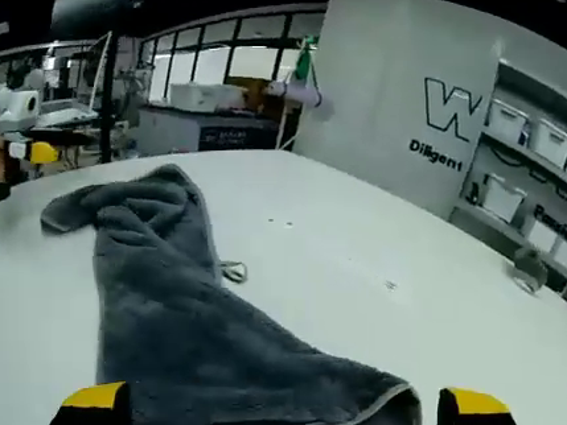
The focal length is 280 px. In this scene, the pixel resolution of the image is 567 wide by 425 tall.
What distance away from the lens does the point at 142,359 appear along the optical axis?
0.17 metres

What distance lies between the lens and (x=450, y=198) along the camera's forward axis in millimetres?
2173

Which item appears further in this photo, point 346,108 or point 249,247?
point 346,108

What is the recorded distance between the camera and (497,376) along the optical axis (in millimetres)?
231

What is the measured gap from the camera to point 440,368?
241 mm

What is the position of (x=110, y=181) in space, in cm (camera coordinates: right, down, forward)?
(-37.8, -8.3, 52.8)

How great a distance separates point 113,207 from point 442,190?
8.209 ft

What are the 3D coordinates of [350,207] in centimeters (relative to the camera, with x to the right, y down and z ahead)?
(16.3, -1.3, 66.7)

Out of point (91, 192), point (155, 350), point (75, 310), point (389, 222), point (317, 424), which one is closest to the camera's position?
point (317, 424)

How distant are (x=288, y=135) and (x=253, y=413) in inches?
110.68

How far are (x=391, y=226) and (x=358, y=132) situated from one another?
2115 millimetres

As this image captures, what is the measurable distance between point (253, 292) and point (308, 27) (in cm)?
397.0

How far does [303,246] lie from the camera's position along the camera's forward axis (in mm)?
435

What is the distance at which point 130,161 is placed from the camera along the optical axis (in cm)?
67.2

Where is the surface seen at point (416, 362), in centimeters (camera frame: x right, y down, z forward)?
(14.8, 15.9, 24.7)

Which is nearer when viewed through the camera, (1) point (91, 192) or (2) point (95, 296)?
(2) point (95, 296)

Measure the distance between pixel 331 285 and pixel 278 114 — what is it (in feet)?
8.58

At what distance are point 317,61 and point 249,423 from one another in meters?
2.94

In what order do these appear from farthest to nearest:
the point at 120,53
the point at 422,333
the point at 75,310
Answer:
the point at 120,53 → the point at 422,333 → the point at 75,310

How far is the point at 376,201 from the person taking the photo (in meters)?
0.79

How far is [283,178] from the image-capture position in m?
0.77

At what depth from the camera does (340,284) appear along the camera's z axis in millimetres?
358

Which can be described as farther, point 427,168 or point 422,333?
point 427,168
